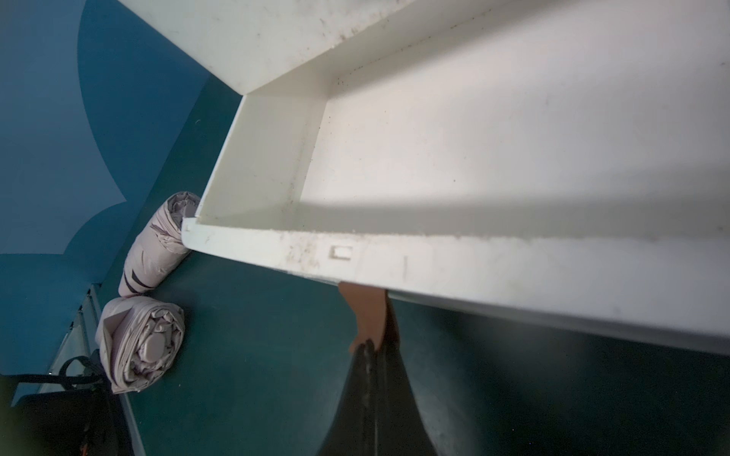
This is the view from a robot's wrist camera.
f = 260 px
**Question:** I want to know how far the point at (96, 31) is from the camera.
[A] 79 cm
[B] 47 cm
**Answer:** [B] 47 cm

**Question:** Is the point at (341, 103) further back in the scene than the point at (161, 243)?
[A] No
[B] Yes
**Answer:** [A] No

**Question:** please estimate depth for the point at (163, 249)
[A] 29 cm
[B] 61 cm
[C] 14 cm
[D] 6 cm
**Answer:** [A] 29 cm

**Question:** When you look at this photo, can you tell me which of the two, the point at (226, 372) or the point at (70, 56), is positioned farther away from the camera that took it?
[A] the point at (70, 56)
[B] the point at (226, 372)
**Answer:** [A] the point at (70, 56)

